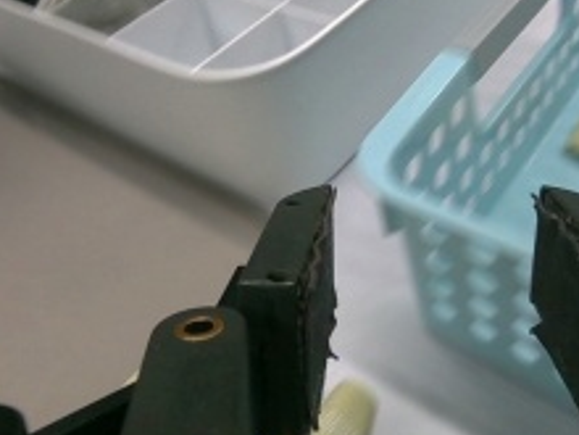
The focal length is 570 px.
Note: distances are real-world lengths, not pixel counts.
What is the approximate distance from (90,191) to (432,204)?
21.1 centimetres

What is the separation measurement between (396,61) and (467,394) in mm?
152

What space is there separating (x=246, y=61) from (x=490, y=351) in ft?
0.562

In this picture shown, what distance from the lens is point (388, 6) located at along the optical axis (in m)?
0.235

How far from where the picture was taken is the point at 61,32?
262 millimetres

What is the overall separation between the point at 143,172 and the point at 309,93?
0.383 feet

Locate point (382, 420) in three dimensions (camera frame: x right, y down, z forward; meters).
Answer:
(0.032, 0.068, 0.193)

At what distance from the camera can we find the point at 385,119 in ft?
0.548

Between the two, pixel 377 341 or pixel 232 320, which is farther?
pixel 377 341

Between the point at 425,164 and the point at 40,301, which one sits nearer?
the point at 425,164

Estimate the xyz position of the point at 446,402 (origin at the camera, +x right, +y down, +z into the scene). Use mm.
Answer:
(53, 63, 190)

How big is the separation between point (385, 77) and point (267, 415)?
0.211m

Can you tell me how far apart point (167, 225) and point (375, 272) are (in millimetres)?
102

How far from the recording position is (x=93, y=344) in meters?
0.243

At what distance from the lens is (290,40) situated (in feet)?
0.926

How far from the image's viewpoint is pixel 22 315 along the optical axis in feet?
0.861

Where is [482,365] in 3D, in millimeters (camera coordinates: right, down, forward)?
(68, 52, 195)

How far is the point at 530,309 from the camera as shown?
0.149m

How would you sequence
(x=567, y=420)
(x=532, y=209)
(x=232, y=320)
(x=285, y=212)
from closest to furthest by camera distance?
(x=232, y=320) < (x=285, y=212) < (x=567, y=420) < (x=532, y=209)

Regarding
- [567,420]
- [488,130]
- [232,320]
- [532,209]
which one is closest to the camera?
[232,320]

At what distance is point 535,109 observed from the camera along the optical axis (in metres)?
0.235

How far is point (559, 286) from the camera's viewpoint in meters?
0.085

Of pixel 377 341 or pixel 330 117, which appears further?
pixel 330 117
